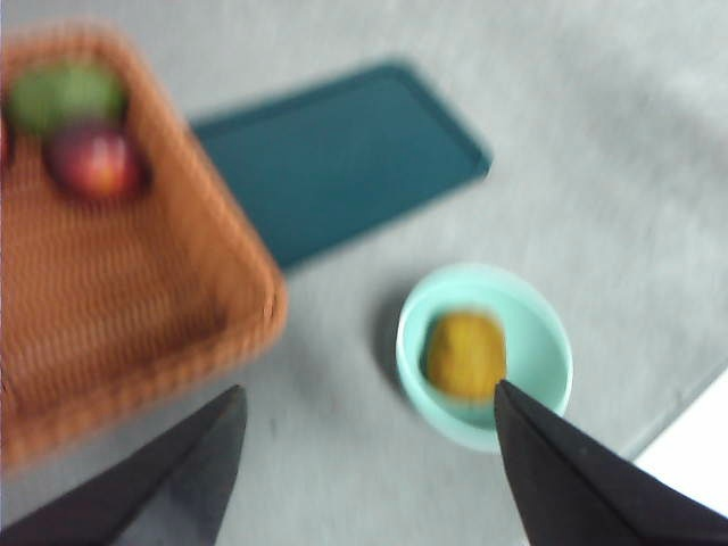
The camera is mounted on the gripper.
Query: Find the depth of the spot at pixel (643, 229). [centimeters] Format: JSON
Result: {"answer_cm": 49.9}
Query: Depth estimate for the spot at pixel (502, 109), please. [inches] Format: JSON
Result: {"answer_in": 21.1}
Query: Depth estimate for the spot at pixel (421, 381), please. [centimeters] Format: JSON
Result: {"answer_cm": 37.2}
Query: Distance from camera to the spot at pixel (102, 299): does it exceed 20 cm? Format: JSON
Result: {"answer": true}
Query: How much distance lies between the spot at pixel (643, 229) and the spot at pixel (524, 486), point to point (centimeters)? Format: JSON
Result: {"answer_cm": 46.6}
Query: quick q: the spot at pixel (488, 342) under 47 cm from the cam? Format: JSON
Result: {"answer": true}
